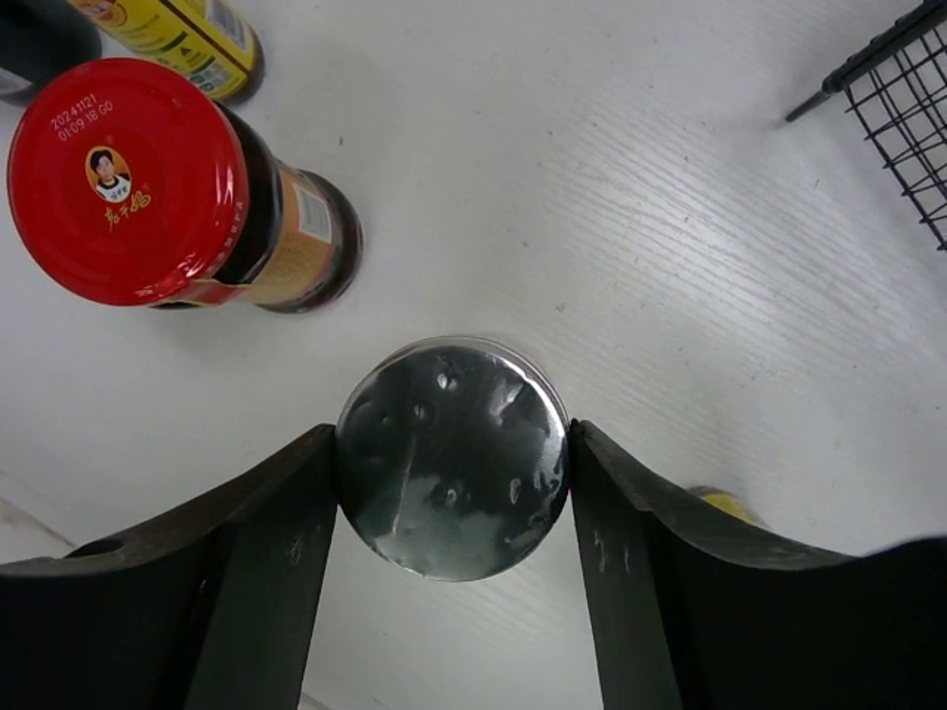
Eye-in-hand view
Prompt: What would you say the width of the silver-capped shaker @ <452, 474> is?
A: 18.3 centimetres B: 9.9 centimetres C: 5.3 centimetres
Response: C

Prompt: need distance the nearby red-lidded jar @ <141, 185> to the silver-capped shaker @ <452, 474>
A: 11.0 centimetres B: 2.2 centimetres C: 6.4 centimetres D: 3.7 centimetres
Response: A

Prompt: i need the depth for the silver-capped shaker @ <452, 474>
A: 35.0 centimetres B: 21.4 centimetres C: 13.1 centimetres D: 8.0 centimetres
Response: C

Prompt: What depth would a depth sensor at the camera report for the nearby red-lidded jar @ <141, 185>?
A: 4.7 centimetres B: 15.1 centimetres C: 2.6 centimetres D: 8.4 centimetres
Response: B

